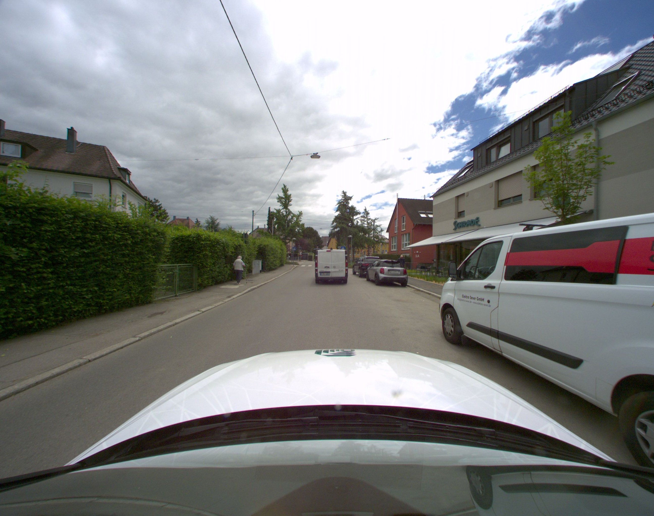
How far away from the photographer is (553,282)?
2.54 metres

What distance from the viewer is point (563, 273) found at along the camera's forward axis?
2.56 metres

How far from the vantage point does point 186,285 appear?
412 inches

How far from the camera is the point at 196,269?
10.5 m

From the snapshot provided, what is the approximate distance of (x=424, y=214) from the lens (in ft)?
109

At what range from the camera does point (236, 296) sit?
32.0 feet

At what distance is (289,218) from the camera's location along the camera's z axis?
1699 inches

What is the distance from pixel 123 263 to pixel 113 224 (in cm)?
114

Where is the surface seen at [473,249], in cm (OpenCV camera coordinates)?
(242, -13, 416)

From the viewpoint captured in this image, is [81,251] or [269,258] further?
[269,258]

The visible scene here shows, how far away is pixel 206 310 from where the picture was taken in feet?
24.1

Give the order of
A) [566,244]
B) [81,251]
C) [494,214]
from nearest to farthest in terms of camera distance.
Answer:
[566,244], [81,251], [494,214]

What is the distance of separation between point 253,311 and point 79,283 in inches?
149

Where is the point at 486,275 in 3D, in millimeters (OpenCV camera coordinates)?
(2284, 272, 3611)

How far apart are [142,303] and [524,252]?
30.7 feet

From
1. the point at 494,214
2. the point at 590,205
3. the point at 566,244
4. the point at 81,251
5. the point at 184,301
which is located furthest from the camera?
the point at 494,214

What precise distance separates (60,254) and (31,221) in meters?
0.77

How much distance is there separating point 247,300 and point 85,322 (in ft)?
13.9

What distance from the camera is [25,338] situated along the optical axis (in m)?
4.37

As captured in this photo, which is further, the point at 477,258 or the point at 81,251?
the point at 81,251

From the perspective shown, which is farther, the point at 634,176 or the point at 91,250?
the point at 634,176

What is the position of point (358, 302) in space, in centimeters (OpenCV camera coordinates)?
(88, 150, 806)

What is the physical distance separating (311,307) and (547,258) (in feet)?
18.8
